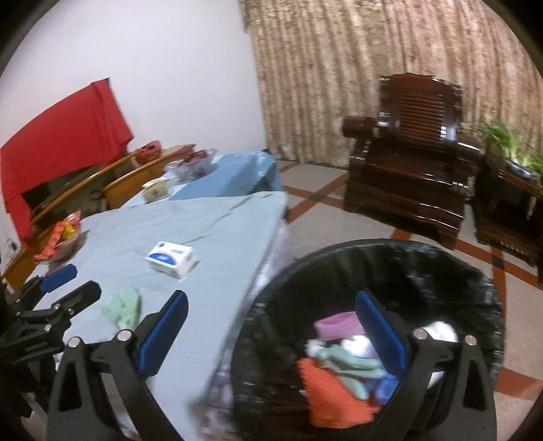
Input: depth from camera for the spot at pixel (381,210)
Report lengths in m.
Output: That's 1.168 meters.
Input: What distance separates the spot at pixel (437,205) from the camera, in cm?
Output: Estimated at 85.2 centimeters.
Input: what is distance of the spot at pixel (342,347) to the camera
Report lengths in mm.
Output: It's 263 millimeters away.
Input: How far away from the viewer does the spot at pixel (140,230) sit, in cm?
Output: The camera is 55.0 centimeters from the spot at pixel (140,230).
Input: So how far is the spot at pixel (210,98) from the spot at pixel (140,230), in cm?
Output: ~191.9 centimeters
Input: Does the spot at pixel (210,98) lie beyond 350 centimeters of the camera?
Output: No
